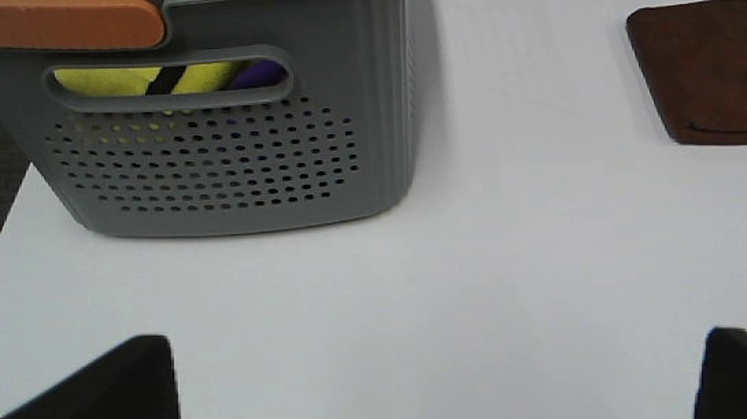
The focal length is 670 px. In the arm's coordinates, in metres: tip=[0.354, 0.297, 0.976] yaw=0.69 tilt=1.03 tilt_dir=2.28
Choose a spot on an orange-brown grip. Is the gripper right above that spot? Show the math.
Orange-brown grip: at (82, 22)
Where the gripper would land: below the image
Offset right in the image: about -0.147 m
Offset up in the image: about 0.182 m
Image right, in the arm's axes = (cos(yaw), sin(yaw)) = (cos(0.69), sin(0.69)) = (0.771, 0.637)
Image up, in the arm's axes = (-sin(yaw), cos(yaw)) = (-0.637, 0.771)
Move = offset right * image right + offset up * image up = -0.147 * (0.771, 0.637) + 0.182 * (-0.637, 0.771) = (-0.229, 0.047) m
Target = tip + move = (0.354, 0.297) + (-0.229, 0.047) = (0.125, 0.344) m
Length of the move = sqrt((-0.229)^2 + 0.047^2) = 0.234 m
Lined up (within 0.02 m)? 0.234 >= 0.02, so no
